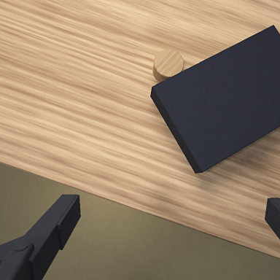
The estimated depth of the spot at column 202, row 100 from the camera is 30.7 centimetres.
The camera depth at the cylinder seen at column 167, row 64 is 32.5 centimetres.
From the viewpoint of this photo, the spot at column 126, row 30 is 36.1 centimetres away.
For the box seen at column 234, row 98 versus the spot at column 2, row 222, closer to the camera is the box seen at column 234, row 98.
